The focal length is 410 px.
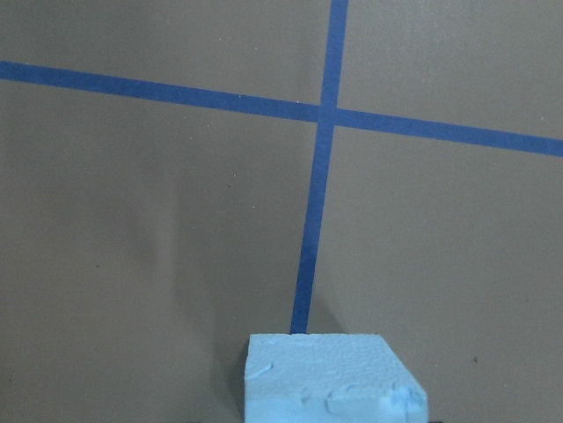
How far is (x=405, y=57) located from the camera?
0.780ft

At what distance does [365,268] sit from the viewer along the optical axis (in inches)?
9.62

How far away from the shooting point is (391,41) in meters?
0.237

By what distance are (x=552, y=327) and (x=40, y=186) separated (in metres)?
0.318

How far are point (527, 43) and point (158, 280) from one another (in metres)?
0.259

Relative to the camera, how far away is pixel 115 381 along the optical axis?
0.784 feet

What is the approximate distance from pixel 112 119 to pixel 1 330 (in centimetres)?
13.7

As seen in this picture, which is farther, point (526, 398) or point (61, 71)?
point (526, 398)

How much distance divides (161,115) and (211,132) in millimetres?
30

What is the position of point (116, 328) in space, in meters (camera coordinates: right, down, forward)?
(-0.096, 0.067, 0.237)

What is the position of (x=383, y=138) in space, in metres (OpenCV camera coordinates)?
(0.060, -0.044, 0.240)

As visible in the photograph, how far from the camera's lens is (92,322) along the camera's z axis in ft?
0.775

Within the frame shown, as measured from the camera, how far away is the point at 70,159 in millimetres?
230

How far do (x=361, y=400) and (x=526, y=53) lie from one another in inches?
8.77

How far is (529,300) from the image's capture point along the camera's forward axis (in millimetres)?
252

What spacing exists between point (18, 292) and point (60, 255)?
0.032 meters

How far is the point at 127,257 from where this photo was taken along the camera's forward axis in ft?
0.771

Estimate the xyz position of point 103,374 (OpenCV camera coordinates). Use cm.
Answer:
(-10.4, 9.4, 23.8)

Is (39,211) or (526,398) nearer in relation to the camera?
(39,211)

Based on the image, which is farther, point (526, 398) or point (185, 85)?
point (526, 398)

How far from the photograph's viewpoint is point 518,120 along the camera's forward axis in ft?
0.802
